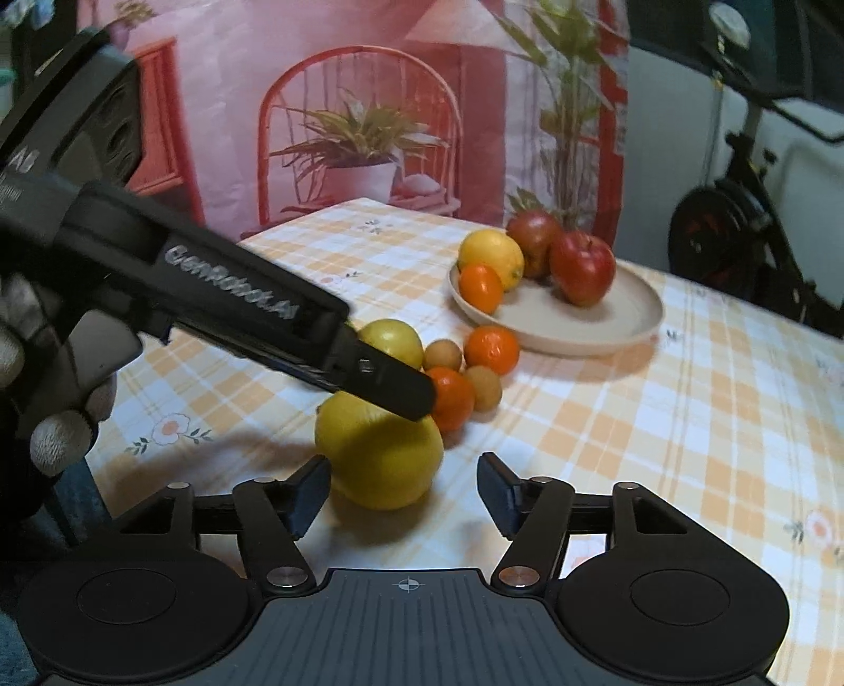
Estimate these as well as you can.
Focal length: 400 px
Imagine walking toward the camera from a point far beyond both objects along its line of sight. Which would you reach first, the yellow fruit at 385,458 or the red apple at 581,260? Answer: the red apple
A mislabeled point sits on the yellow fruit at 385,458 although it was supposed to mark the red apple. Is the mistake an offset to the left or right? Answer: left
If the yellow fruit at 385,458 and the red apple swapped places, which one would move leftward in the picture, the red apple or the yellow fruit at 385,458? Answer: the red apple
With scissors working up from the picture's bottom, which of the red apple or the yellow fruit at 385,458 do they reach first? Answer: the yellow fruit
